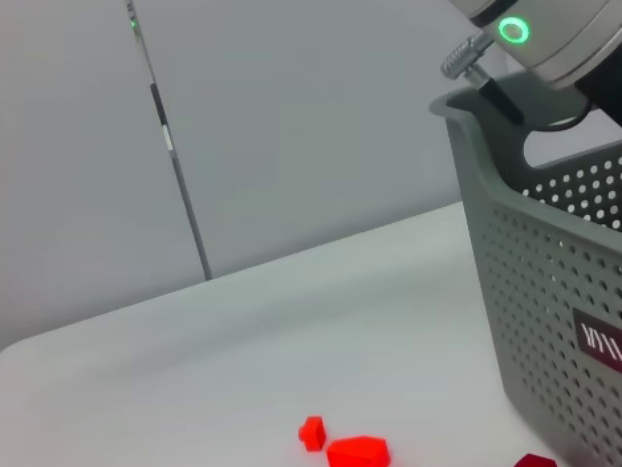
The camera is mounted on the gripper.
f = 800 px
[request] Give me the range from the camera to the point at column 593, row 252. Answer in inches. Format: JSON
[reply] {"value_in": 13.5}
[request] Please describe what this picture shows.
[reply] The picture shows a white surface with a few small red objects on it, a grey perforated basket at the right, and part of a robotic device with a glowing green ring above the basket, all in front of a plain grey backdrop.
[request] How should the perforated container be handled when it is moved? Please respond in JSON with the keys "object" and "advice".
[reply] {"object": "grey perforated basket", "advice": "Ensure that the robotic device is clear of the basket, then grasp it by the handle opening near the rim and keep it level while lifting."}
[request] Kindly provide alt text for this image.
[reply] Small red objects and a grey perforated basket on a white surface beneath part of a robotic device.
[request] is the storage bin @ column 596, row 281 more distant from the lens than the point at column 16, row 377
Format: JSON
[reply] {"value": false}
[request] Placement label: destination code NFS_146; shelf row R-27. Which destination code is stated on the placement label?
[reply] The destination code stated on the placement label is NFS_146.
[request] Which is nearer to the camera, would you say: the point at column 435, row 357 or the point at column 86, row 70? Format: JSON
[reply] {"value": "point at column 435, row 357"}
